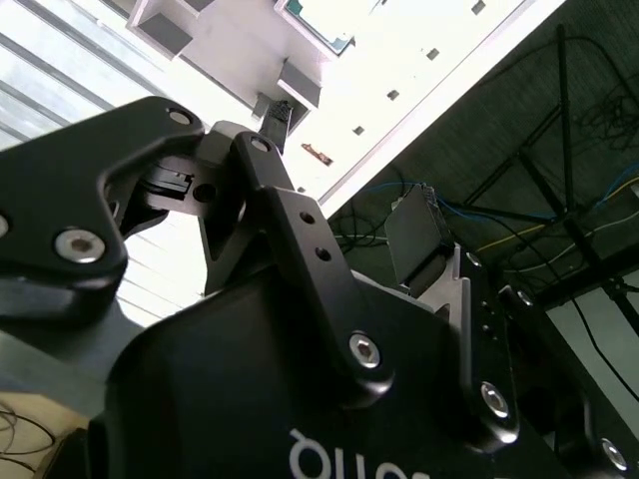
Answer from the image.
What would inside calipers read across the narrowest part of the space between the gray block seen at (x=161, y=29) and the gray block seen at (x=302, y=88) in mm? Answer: 67
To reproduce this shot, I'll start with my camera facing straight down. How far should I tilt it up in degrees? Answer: 41
